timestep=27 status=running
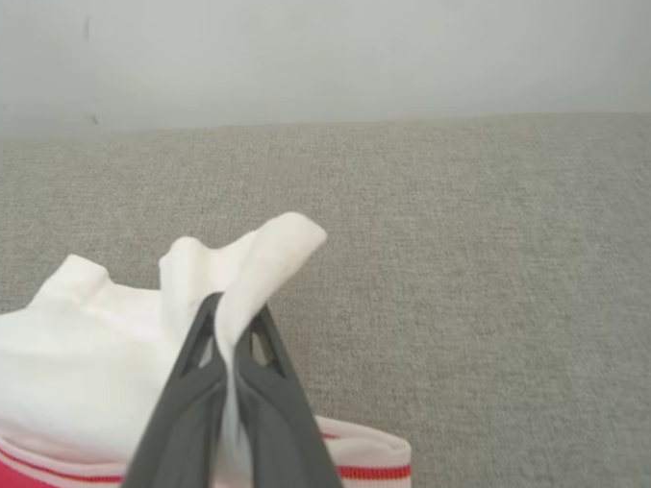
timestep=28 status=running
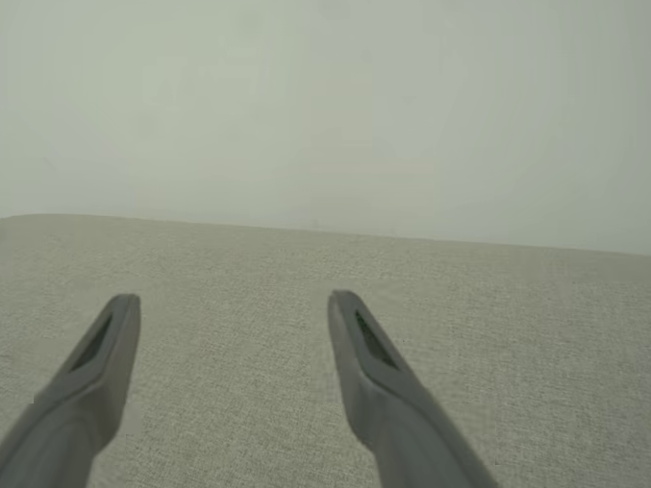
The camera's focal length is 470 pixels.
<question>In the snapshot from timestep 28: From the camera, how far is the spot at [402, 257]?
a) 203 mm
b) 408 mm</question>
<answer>b)</answer>
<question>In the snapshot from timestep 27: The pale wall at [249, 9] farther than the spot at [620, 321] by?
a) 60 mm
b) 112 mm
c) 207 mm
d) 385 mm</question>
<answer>c)</answer>
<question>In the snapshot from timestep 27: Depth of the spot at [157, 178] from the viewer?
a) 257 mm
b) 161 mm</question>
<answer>a)</answer>
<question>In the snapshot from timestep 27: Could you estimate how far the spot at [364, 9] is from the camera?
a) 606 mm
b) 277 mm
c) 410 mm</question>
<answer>c)</answer>
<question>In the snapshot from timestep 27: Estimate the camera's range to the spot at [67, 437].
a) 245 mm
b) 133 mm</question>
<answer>b)</answer>
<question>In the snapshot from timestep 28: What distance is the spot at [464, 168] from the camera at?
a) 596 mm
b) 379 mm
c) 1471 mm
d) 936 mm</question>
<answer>a)</answer>
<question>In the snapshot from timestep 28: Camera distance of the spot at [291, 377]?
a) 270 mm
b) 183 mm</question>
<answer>a)</answer>
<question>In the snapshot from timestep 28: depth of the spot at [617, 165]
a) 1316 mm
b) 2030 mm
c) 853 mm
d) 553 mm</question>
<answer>d)</answer>
